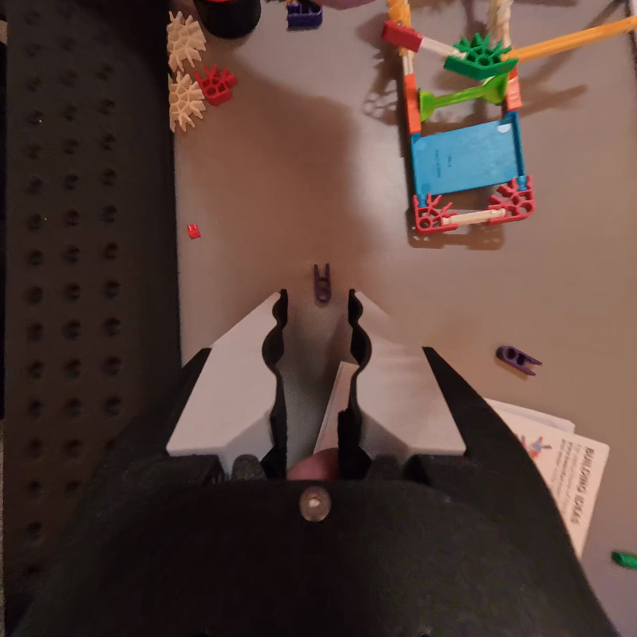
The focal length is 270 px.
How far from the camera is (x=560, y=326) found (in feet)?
0.544

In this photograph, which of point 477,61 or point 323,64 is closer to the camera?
point 477,61

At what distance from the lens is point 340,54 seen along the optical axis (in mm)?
181

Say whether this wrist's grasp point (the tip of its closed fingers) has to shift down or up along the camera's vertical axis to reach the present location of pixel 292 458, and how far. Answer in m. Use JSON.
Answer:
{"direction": "down", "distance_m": 0.100}

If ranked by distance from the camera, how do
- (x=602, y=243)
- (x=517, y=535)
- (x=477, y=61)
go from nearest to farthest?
(x=517, y=535), (x=477, y=61), (x=602, y=243)

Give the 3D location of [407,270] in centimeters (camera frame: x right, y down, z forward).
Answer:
(5.7, -3.1, 17.1)

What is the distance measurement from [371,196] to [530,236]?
0.104 meters

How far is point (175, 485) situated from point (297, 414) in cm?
11.5

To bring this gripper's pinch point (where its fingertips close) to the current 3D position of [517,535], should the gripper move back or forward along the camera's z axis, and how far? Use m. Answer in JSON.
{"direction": "back", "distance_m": 0.104}

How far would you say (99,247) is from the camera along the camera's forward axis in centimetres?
15.3

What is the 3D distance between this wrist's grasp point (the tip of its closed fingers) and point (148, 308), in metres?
0.099

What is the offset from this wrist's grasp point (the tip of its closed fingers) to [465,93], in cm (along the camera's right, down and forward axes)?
(8.7, -12.0, 0.7)

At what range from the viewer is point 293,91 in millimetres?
180

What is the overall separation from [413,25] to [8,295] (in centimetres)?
30.6

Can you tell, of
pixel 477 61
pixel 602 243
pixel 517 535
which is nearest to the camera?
pixel 517 535

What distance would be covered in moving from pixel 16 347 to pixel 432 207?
0.256m

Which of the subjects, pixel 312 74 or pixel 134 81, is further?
pixel 312 74

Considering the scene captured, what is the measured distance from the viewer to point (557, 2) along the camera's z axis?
17.9 centimetres

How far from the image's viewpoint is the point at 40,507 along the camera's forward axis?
0.145m

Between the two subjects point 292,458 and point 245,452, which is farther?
point 292,458

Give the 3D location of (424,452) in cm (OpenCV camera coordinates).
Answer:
(2.5, 3.1, 6.2)

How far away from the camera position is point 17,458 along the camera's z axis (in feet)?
0.484

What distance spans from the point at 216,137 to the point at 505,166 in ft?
0.598

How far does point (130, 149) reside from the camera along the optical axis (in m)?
0.157

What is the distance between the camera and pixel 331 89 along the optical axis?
180 millimetres

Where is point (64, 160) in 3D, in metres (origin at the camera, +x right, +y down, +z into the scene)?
(-0.149, -0.093, 0.157)

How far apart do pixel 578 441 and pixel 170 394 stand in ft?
0.658
